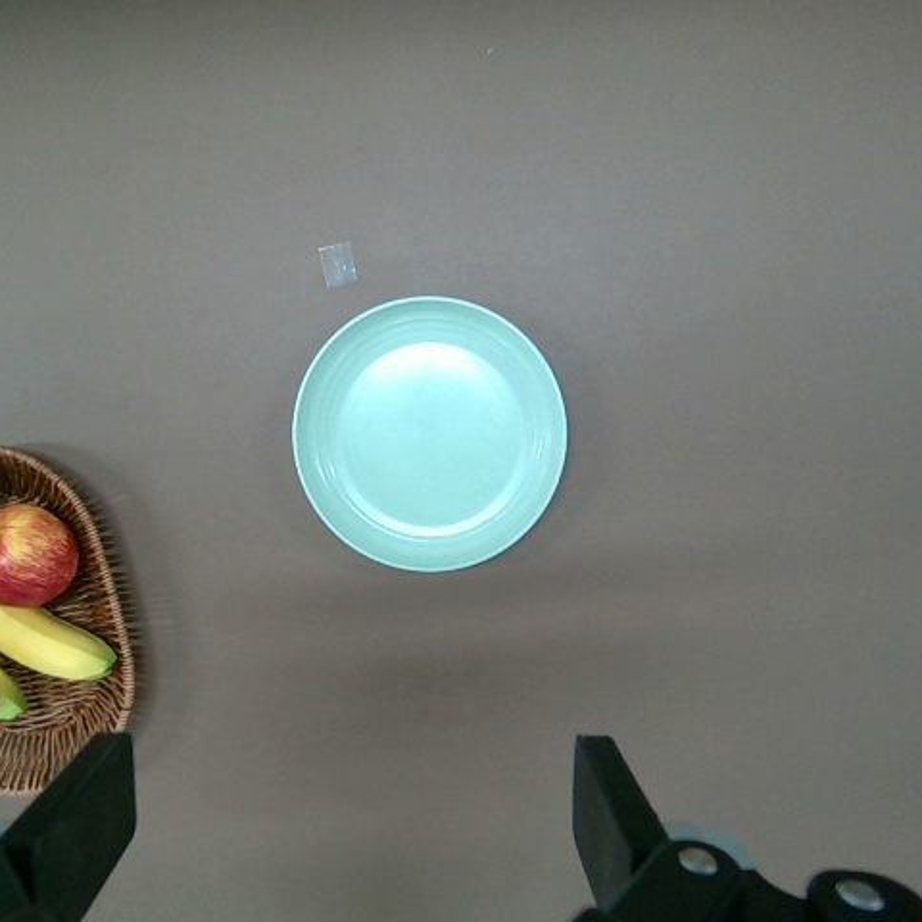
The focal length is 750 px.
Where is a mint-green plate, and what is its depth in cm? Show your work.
Pixel: (429, 431)
Endpoints: (332, 337), (527, 531)
Size in the image = √((527 - 332)² + (531 - 337)²) = 275 px
True size ≈ 19.8 cm
Distance = focal length · true size / size in the image = 750 · 19.8 / 275 = 54.0 cm
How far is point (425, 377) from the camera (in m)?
0.549
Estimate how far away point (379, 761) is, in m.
0.585
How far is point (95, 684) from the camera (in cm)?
58.9
